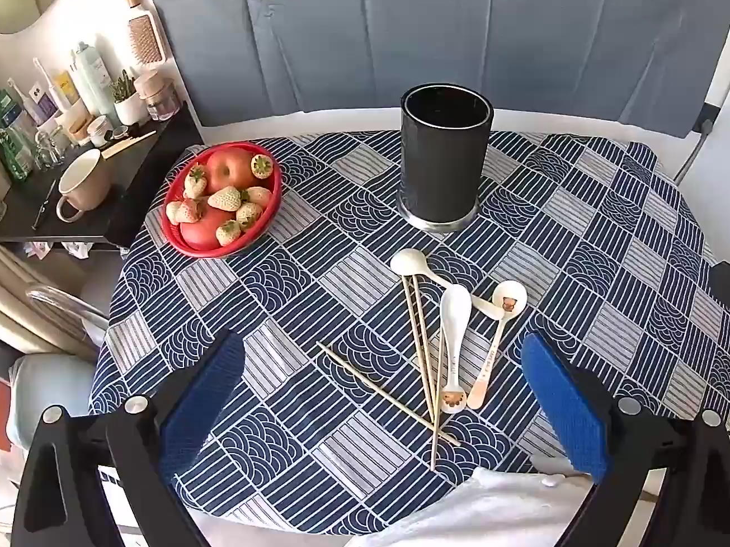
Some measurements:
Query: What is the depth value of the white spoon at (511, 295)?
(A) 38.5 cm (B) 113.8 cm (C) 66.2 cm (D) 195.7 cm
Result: (A) 38.5 cm
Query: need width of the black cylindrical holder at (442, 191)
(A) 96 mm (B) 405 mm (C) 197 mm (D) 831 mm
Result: (A) 96 mm
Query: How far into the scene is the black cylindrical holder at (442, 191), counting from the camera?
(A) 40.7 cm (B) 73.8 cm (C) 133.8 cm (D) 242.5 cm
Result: (A) 40.7 cm
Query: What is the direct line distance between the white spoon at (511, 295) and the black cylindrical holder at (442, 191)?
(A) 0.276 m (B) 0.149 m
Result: (B) 0.149 m
